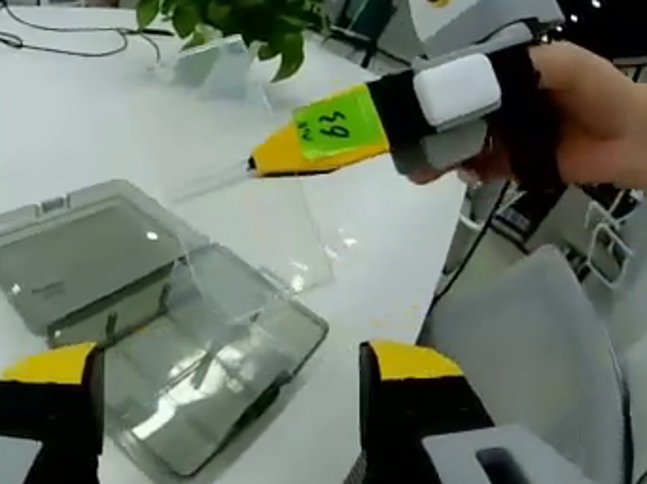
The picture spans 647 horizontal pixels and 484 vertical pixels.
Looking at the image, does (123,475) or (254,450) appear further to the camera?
(254,450)

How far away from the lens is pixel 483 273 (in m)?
2.24

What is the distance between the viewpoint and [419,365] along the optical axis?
0.10m

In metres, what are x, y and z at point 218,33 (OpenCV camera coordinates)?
(-0.165, -0.348, 0.583)

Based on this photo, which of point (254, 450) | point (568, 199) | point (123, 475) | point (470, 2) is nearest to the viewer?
point (470, 2)

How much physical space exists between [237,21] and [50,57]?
352 millimetres

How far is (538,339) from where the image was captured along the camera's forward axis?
0.955 feet

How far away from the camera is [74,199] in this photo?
285 millimetres

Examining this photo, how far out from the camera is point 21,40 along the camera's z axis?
538 mm

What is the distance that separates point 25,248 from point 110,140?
23.9 cm

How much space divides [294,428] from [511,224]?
3.14 m

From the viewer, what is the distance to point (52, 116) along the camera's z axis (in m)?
0.40

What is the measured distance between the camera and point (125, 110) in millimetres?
499

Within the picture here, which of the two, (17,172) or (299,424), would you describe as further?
(17,172)

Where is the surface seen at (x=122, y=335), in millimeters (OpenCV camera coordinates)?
(-136, 71, 250)

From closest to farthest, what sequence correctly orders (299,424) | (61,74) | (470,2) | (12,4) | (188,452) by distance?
1. (470,2)
2. (188,452)
3. (299,424)
4. (61,74)
5. (12,4)

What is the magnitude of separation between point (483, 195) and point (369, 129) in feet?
4.61

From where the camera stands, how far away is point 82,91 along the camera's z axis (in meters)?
0.49

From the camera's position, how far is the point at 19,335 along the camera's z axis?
0.20m

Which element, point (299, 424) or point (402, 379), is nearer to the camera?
point (402, 379)

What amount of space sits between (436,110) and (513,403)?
23.3 centimetres

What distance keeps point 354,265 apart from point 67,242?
0.979 ft

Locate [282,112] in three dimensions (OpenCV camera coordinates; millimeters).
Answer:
(-76, -253, 751)
